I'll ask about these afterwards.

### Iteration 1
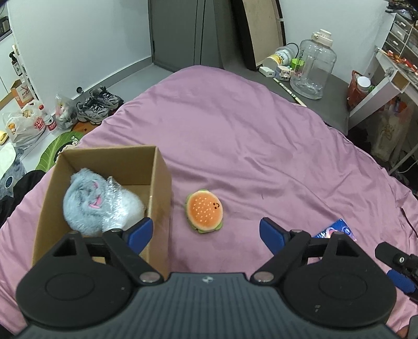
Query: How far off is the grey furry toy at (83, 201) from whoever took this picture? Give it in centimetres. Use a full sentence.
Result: The estimated depth of the grey furry toy at (83, 201) from the camera is 20.3 centimetres.
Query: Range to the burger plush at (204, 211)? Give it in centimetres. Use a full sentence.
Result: The estimated depth of the burger plush at (204, 211) from the camera is 24.9 centimetres.
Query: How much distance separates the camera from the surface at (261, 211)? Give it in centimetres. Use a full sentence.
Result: The surface at (261, 211) appears at a camera distance of 27.6 centimetres.
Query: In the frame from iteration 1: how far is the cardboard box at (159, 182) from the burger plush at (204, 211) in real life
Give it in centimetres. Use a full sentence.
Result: As the crow flies, the burger plush at (204, 211) to the cardboard box at (159, 182) is 7.3 centimetres.
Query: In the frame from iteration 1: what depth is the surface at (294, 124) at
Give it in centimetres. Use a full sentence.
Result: Measured from the camera, the surface at (294, 124) is 37.1 centimetres away.

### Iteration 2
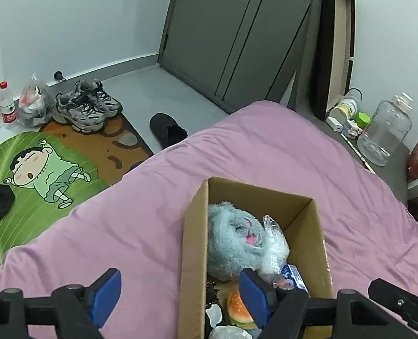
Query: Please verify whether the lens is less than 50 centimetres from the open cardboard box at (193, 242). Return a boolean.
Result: true
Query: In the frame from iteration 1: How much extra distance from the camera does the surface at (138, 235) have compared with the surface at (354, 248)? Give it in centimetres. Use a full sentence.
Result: The additional distance from the camera to the surface at (138, 235), beyond the surface at (354, 248), is 3.9 centimetres.
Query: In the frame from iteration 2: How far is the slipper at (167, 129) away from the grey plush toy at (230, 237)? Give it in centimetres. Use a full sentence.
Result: The vector from the slipper at (167, 129) to the grey plush toy at (230, 237) has a length of 87.4 centimetres.
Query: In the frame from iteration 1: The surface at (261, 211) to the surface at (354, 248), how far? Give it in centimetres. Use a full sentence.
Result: From the surface at (261, 211) to the surface at (354, 248) it is 20.9 centimetres.
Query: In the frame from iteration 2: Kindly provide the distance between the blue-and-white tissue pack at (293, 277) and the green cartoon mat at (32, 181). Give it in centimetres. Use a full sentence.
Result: The distance from the blue-and-white tissue pack at (293, 277) to the green cartoon mat at (32, 181) is 87.6 centimetres.
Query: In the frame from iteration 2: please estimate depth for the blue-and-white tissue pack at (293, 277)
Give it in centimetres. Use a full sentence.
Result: The image puts the blue-and-white tissue pack at (293, 277) at a depth of 30.4 centimetres.
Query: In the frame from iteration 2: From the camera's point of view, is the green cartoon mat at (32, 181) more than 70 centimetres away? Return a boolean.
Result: true
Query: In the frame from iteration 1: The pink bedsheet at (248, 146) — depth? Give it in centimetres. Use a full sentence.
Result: By my estimate, the pink bedsheet at (248, 146) is 33.6 centimetres from the camera.
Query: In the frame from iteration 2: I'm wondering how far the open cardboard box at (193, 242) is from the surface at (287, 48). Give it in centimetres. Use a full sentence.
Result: The distance separating the surface at (287, 48) and the open cardboard box at (193, 242) is roughly 104.4 centimetres.
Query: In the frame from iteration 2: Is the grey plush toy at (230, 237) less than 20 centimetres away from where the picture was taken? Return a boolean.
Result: false
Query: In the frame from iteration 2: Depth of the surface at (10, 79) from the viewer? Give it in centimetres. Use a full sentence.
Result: In camera coordinates, the surface at (10, 79) has a depth of 91.2 centimetres.
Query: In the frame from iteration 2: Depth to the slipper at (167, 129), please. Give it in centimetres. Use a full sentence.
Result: The slipper at (167, 129) lies at roughly 112.1 centimetres from the camera.
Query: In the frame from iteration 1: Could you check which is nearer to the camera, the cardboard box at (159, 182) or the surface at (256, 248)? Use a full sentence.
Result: Between the cardboard box at (159, 182) and the surface at (256, 248), the one closer to the camera is the cardboard box at (159, 182).
